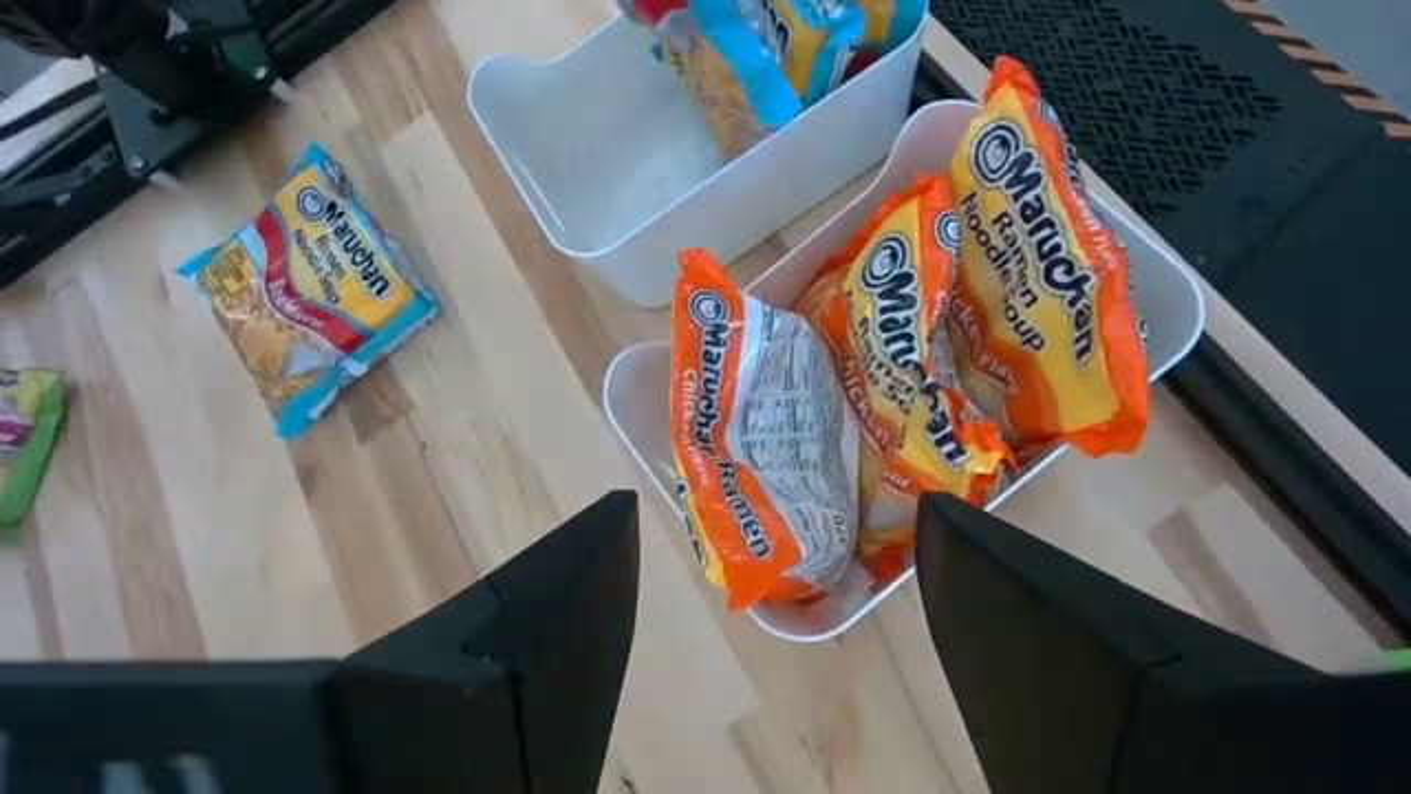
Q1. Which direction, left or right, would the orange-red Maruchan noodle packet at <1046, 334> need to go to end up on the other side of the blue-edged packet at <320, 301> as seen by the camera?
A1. left

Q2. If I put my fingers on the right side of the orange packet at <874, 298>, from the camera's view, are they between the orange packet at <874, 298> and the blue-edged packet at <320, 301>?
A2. no

